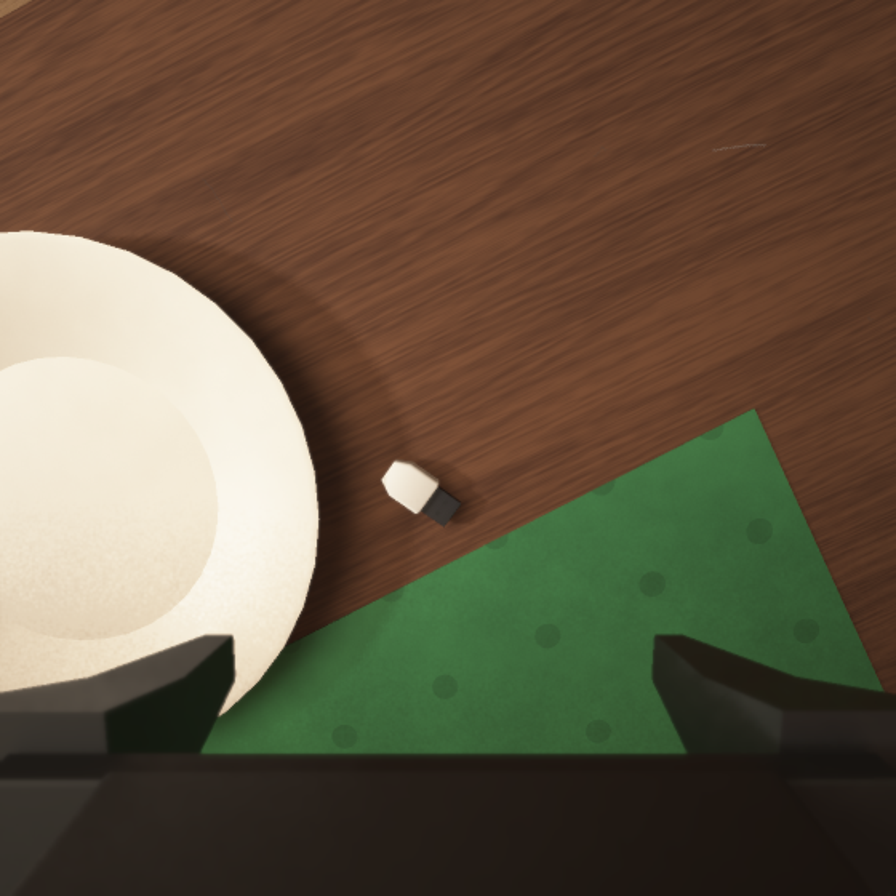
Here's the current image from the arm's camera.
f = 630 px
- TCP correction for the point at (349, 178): left: 0.036 meters, up: 0.129 meters
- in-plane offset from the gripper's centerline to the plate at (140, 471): left: 0.122 meters, up: 0.016 meters
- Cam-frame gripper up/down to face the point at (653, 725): down
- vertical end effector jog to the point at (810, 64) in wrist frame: up: 0.171 meters
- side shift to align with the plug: left: 0.010 meters
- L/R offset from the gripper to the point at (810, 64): right: 0.138 meters
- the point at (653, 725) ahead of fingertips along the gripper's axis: 0.126 meters
